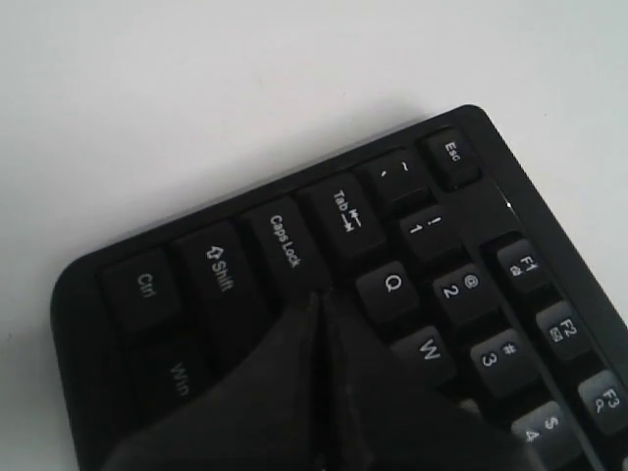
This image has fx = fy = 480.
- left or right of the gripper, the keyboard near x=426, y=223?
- Right.
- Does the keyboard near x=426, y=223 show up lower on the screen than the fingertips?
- No.
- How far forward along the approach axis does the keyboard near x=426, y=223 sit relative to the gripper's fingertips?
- 26 millimeters.
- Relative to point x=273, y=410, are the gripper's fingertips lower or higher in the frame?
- Higher.
